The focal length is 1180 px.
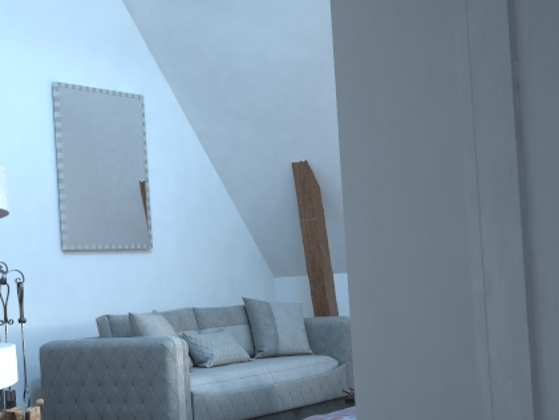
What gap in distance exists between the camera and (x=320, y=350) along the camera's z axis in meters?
9.07

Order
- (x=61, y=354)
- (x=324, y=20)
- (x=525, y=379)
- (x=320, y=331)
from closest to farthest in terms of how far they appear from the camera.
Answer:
1. (x=525, y=379)
2. (x=61, y=354)
3. (x=324, y=20)
4. (x=320, y=331)

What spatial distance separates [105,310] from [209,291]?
1283 millimetres

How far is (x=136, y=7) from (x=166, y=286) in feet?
7.09

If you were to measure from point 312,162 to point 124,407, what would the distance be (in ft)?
9.68

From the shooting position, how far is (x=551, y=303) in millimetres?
1300

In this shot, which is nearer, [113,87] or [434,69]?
[434,69]

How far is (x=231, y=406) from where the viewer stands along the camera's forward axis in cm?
767

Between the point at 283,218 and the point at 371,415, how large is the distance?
795 cm

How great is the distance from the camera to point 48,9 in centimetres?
844

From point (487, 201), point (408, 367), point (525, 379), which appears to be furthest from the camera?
point (408, 367)

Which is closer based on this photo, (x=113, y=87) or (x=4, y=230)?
(x=4, y=230)

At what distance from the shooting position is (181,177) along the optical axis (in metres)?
9.55

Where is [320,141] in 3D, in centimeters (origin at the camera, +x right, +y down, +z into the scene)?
(32, -53, 928)

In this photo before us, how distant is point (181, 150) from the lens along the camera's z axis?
958cm

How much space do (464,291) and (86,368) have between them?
6142 millimetres

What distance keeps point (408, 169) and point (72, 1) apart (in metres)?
7.20

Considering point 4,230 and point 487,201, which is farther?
point 4,230

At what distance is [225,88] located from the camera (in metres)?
9.31

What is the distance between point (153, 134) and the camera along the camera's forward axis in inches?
366

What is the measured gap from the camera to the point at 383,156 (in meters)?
1.94

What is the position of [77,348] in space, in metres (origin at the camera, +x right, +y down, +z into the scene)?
(-1.29, 0.89, 7.55)

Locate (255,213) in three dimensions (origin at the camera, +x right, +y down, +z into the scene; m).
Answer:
(-0.20, 0.03, 10.11)
